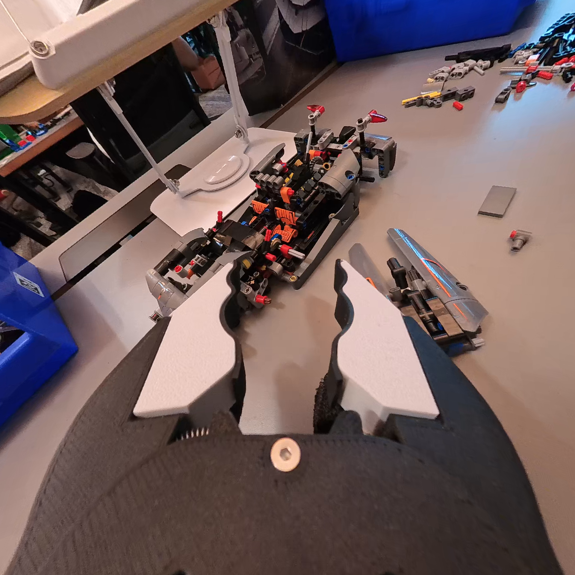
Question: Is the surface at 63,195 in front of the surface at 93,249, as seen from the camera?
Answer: No.

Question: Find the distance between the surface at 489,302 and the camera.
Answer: Roughly 6.2 inches.

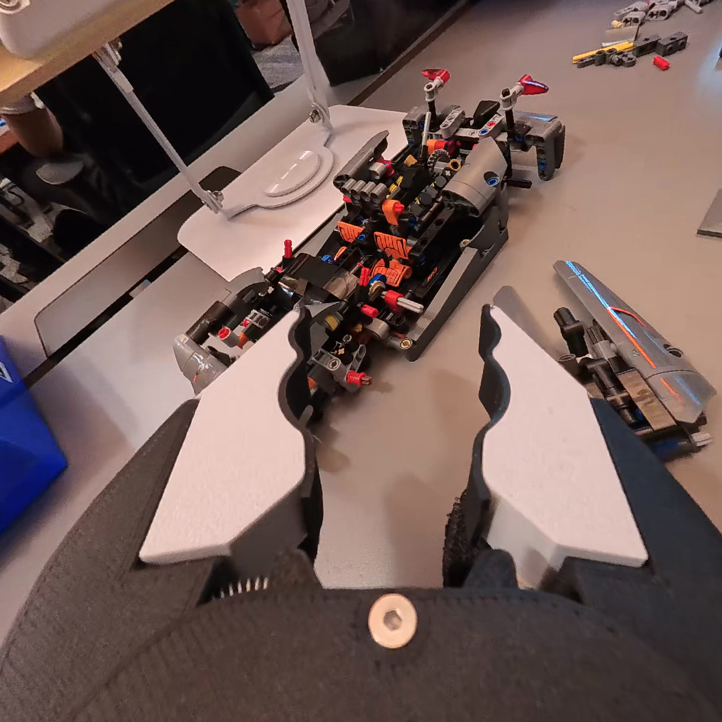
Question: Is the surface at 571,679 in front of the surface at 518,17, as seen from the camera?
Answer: Yes.

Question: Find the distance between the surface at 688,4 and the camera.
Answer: Roughly 10.9 inches.

